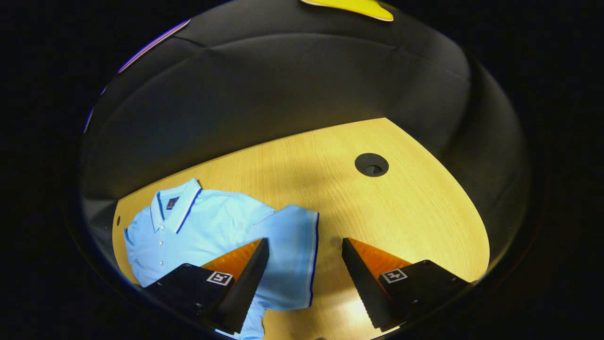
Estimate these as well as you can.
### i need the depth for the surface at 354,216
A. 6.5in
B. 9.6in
A. 6.5in

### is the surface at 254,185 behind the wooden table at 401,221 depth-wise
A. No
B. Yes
B. Yes

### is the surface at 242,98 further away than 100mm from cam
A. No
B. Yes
B. Yes

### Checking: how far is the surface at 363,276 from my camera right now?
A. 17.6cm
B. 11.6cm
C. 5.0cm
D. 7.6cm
D. 7.6cm

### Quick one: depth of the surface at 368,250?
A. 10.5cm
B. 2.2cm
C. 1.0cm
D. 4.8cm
A. 10.5cm

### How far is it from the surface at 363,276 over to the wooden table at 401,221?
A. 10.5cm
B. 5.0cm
A. 10.5cm

